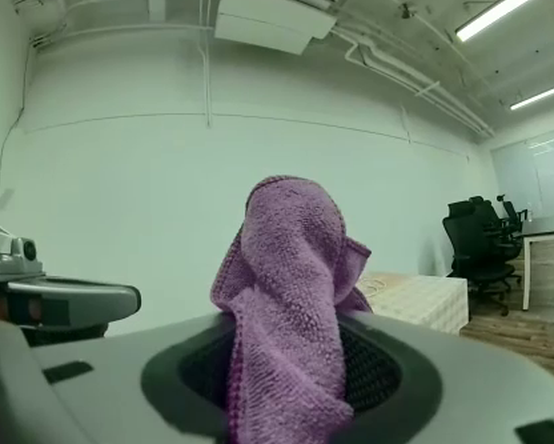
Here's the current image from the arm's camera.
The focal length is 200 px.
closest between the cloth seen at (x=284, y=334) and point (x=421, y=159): cloth seen at (x=284, y=334)
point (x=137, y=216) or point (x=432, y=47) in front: point (x=137, y=216)
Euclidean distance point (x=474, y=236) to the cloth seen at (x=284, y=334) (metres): 2.65
